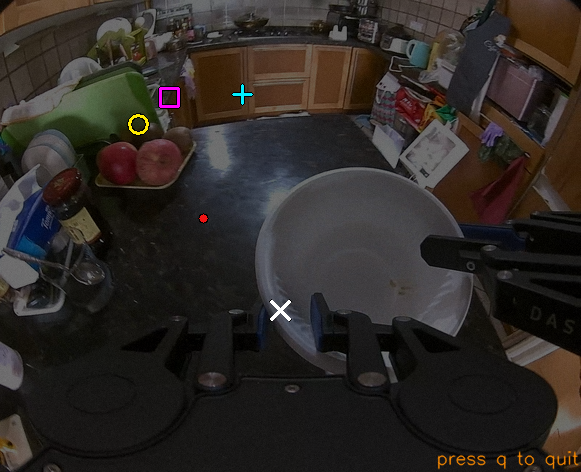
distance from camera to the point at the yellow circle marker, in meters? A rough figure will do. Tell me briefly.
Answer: I'd estimate 0.50 meters.
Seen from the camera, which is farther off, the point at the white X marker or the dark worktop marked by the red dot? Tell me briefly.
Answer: The dark worktop marked by the red dot.
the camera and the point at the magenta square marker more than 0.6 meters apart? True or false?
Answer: True
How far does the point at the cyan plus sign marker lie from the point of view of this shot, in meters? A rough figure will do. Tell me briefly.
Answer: The camera is 2.27 meters from the point at the cyan plus sign marker.
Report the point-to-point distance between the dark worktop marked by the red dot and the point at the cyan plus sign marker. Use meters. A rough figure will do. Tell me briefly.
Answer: The distance is about 2.31 meters.
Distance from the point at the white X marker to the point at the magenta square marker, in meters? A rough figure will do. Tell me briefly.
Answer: It comes to 1.28 meters.
